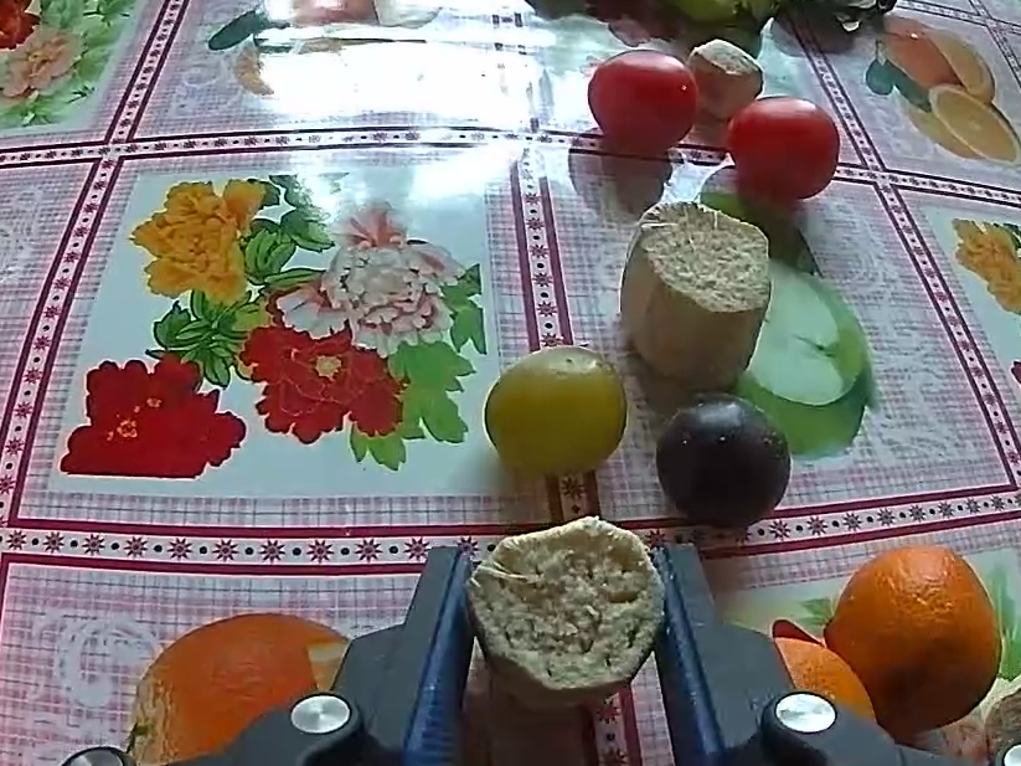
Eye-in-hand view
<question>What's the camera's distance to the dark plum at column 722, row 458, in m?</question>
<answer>Approx. 0.145 meters</answer>
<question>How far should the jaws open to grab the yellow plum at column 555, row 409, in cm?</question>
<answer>Approx. 2.8 centimeters</answer>
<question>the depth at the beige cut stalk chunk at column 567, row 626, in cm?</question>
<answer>Approx. 10.3 centimeters</answer>
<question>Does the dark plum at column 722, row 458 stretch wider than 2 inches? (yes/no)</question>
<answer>No</answer>
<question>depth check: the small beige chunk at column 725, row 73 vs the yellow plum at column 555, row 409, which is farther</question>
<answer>The small beige chunk</answer>
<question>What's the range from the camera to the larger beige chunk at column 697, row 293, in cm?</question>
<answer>Approx. 15.9 centimeters</answer>
